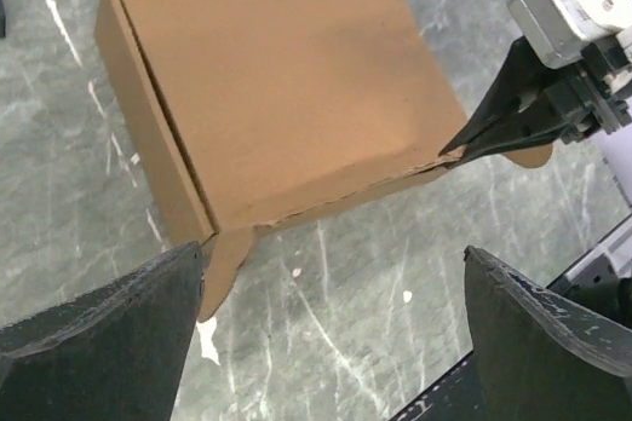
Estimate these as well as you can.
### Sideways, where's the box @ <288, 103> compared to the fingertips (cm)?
4.2 cm left

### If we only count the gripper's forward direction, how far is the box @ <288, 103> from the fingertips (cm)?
approx. 20.5 cm

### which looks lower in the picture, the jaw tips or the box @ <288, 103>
the jaw tips

